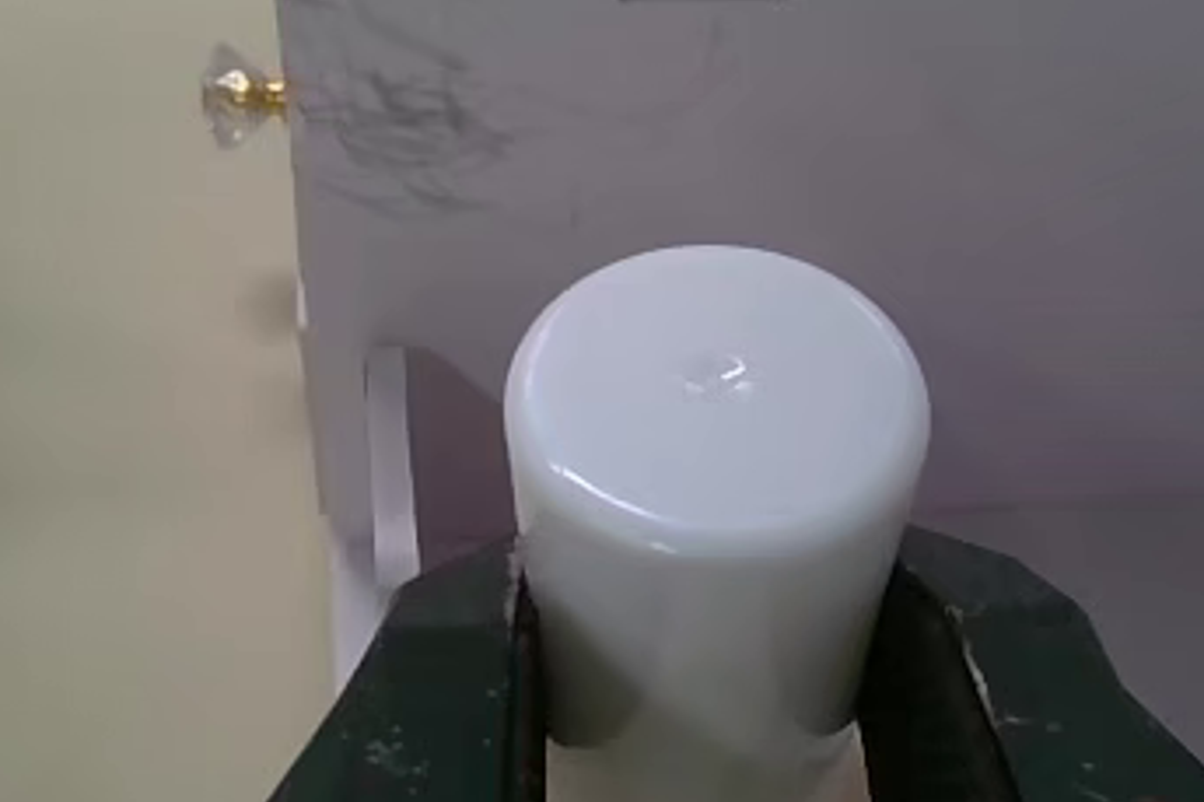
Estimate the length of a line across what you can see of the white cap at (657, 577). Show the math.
Physical size ≈ 2.2 cm
Edge pixels: (526, 577), (887, 577)
Size in pixels = 887 - 526 = 361 px
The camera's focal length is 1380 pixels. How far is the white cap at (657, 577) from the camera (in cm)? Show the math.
Depth = focal length × physical size / size in pixels = 1380 × 2.2 / 361 = 8.4 cm
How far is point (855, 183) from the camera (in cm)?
16.5
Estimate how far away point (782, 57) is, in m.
0.150
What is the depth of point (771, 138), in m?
0.158
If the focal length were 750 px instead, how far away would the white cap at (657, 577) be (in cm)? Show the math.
Depth = focal length × physical size / size in pixels = 750 × 2.2 / 361 = 4.6 cm
